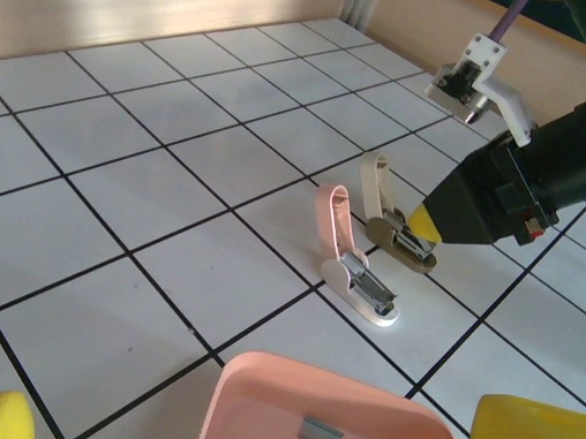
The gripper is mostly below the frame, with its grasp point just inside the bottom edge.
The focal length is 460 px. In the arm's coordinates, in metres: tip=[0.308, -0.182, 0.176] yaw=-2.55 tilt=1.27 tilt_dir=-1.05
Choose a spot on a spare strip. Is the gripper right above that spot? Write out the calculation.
Spare strip: pixel (320, 434)
Going straight down, the gripper lands: below the picture
Gap right in the picture ≈ 0.077 m
Gap up in the picture ≈ 0.072 m
Picture right, in the arm's axes = (cos(yaw), sin(yaw)) = (cos(-2.55), sin(-2.55)) = (-0.830, -0.558)
Picture up, in the arm's axes = (-sin(yaw), cos(yaw)) = (0.558, -0.830)
Move = gap right × picture right + gap up × picture up = 0.077 × (-0.830, -0.558) + 0.072 × (0.558, -0.830) = (-0.024, -0.103) m
New position = tip + move = (0.308, -0.182) + (-0.024, -0.103) = (0.284, -0.285) m
Length of the move = √((-0.024)² + (-0.103)²) = 0.106 m
Lined up (within 0.02 m)? 0.106 ≥ 0.02, so no
